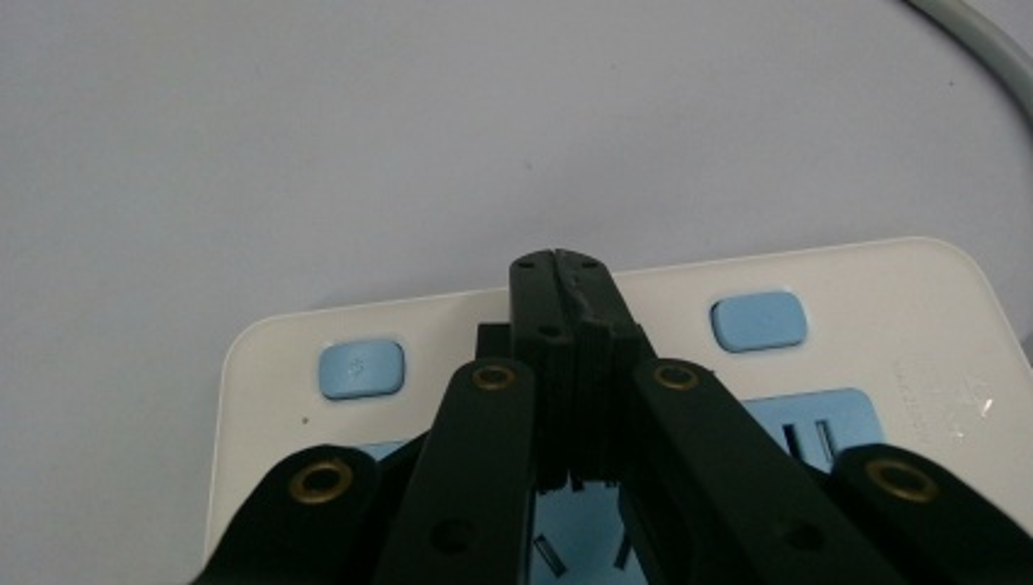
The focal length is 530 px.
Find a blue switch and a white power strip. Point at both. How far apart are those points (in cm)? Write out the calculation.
Blue switch: pixel (359, 364), depth ≈ 11.2 cm
White power strip: pixel (909, 340), depth ≈ 10.8 cm
Difference across the image ≈ 11.4 cm
Depth difference = 11.2 - 10.8 = 0.4 cm
Straight-line distance = sqrt(difference across the image^2 + depth difference^2) = sqrt(11.4^2 + 0.4^2) = 11.4 cm
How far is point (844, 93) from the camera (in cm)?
16.6
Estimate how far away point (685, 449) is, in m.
0.06
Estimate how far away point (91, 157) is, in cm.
17.9
